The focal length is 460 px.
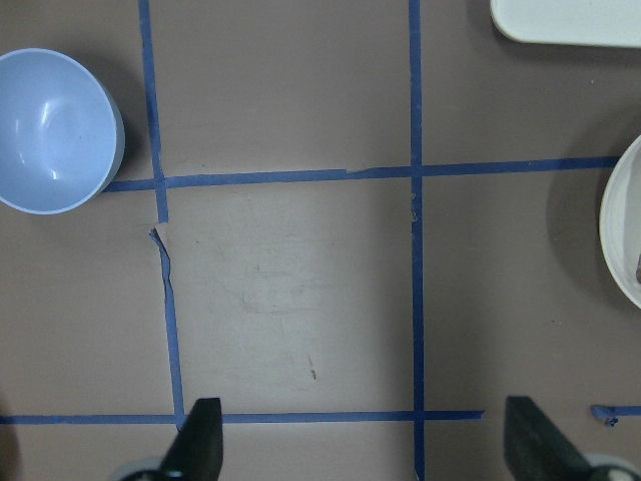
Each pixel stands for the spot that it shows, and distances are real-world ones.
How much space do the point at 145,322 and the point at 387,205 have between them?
0.861 ft

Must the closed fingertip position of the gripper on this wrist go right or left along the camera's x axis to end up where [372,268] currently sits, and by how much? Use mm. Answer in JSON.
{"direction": "right", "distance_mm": 34}

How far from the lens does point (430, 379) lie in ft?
1.49

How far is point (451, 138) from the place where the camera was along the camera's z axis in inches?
16.59

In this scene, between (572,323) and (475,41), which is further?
(572,323)

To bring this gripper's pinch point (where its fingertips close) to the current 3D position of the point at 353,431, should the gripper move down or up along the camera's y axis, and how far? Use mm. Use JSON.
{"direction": "down", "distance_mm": 132}

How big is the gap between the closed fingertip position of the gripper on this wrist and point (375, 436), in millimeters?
337

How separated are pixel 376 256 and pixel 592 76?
24.7 cm

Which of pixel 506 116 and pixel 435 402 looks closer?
pixel 506 116

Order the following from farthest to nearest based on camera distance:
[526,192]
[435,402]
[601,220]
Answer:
1. [435,402]
2. [526,192]
3. [601,220]

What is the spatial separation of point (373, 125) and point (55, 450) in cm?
46.4

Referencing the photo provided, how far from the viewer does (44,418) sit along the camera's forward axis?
18.92 inches

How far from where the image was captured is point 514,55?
1.341ft

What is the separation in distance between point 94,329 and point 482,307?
0.38 metres

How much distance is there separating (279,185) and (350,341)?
0.17m

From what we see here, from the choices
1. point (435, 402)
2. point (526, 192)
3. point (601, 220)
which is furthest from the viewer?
point (435, 402)

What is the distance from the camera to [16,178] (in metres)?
0.41

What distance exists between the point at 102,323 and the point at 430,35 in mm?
413

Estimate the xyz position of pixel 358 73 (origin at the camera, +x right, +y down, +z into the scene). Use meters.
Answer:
(0.031, -0.152, 0.417)

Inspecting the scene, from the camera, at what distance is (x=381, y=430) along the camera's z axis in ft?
1.52

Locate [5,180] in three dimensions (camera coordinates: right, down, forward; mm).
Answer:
(-279, -54, 406)

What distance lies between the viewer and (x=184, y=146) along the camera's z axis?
434 millimetres

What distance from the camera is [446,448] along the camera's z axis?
0.46 meters

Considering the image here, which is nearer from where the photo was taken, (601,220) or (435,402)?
(601,220)

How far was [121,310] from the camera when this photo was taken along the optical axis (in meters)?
0.46

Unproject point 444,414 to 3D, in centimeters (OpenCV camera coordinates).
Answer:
(11.9, 17.0, 45.9)

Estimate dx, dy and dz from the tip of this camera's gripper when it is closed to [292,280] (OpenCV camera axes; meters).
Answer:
(-0.042, -0.021, 0.287)
